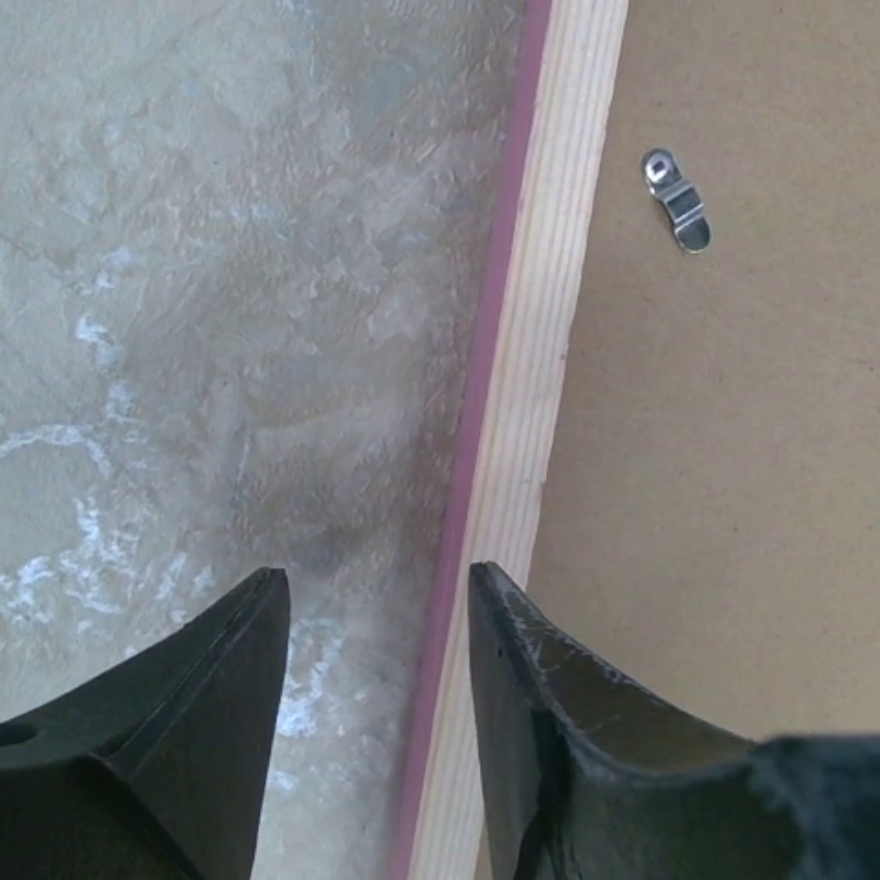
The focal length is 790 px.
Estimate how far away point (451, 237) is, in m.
0.171
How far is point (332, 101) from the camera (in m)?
0.163
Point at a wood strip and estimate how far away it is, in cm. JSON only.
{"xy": [556, 99], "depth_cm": 16.1}
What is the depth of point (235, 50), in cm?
15.8
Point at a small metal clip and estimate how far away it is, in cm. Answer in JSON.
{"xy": [670, 187], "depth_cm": 16.7}
